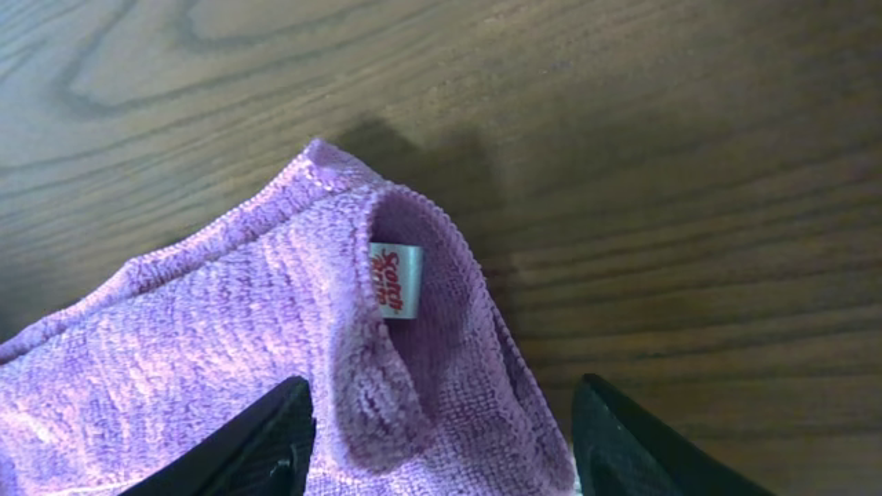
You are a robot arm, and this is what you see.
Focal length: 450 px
[request] Suppose you drive the end effector forward by 0.9in. Would you still come up short of the purple cloth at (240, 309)?
[reply] Yes
[request] What distance along the pointing axis separates the jaws from the small white tag? I need it in inches. Leave out the unit.
[reply] 1.0
[request] hmm, the purple cloth... left of my hand or right?
[reply] left
[request] In the wrist camera image, does the gripper need to move up or down to point straight at the small white tag?
[reply] up
